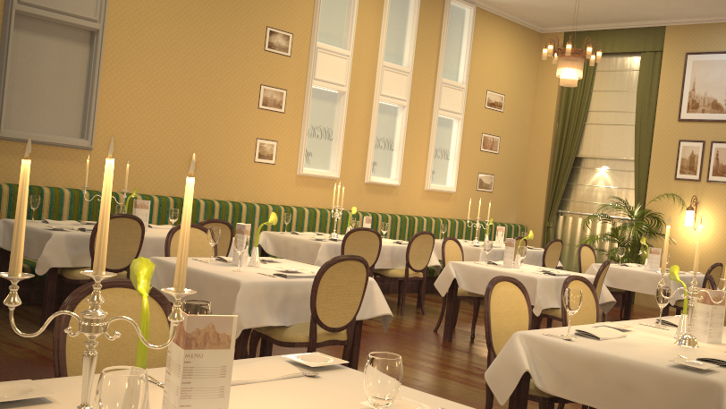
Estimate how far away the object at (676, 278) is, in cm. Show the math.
Endpoints: (676, 264), (683, 334)
Physical span ≈ 36.6 cm
Span in pixels = sqrt((683 - 676)^2 + (334 - 264)^2) = 70 px
Focal length ≈ 790 px
Depth = focal length * physical span / span in pixels = 790 * 36.6 / 70 = 413.1 cm
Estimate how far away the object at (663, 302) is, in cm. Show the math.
Endpoints: (665, 284), (657, 324)
Physical span ≈ 23.3 cm
Span in pixels = sqrt((665 - 657)^2 + (324 - 284)^2) = 41 px
Depth = focal length * physical span / span in pixels = 790 * 23.3 / 41 = 449.0 cm
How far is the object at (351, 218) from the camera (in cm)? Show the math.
Endpoints: (354, 206), (349, 233)
Physical span ≈ 31.4 cm
Span in pixels = sqrt((354 - 349)^2 + (233 - 206)^2) = 27 px
Depth = focal length * physical span / span in pixels = 790 * 31.4 / 27 = 918.7 cm
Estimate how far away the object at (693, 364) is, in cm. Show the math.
Endpoints: (672, 362), (713, 369)
Physical span ≈ 17.1 cm
Span in pixels = sqrt((713 - 672)^2 + (369 - 362)^2) = 42 px
Depth = focal length * physical span / span in pixels = 790 * 17.1 / 42 = 321.6 cm
